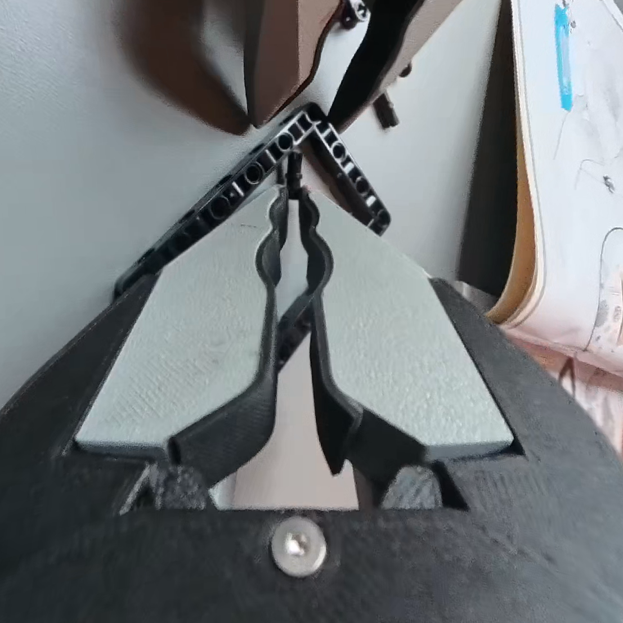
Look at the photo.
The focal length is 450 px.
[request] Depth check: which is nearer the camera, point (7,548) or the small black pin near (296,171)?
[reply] point (7,548)
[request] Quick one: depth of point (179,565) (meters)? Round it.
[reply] approximately 0.05 m
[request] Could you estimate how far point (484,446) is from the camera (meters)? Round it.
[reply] approximately 0.07 m
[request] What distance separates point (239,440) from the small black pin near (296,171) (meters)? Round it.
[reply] approximately 0.10 m
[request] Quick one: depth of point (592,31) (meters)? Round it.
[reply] approximately 0.26 m
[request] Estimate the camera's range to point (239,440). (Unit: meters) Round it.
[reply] approximately 0.07 m
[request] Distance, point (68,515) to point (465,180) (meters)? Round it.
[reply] approximately 0.20 m
